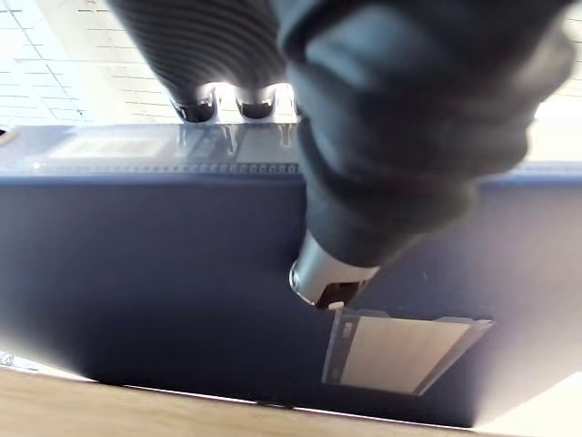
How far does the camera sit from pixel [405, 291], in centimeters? 12.5 cm
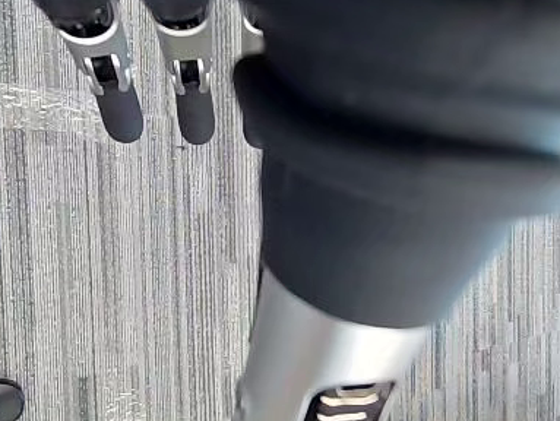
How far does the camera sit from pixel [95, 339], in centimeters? 59.3 cm
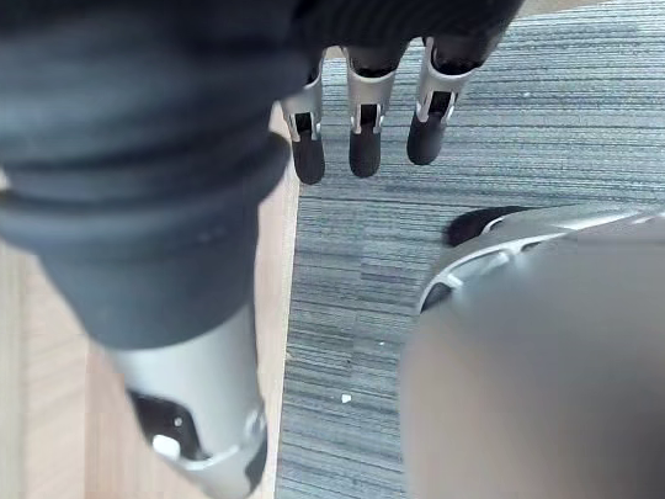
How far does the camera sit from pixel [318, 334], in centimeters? 63.3 cm
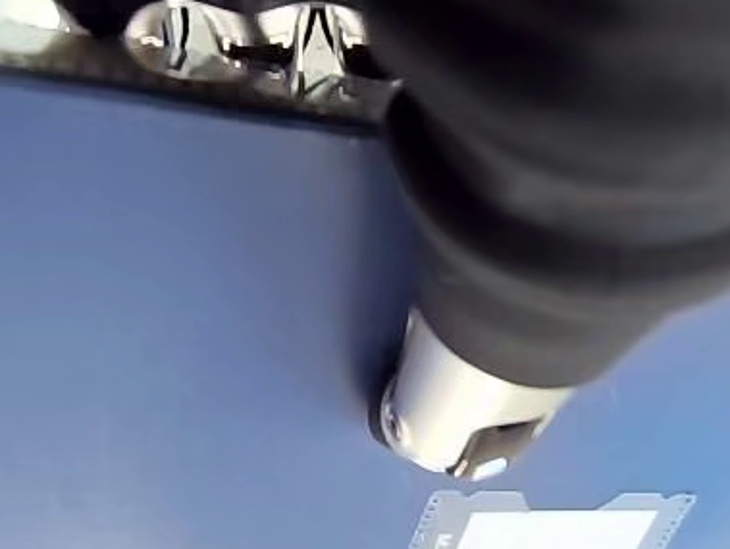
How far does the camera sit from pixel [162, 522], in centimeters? 9.5 cm
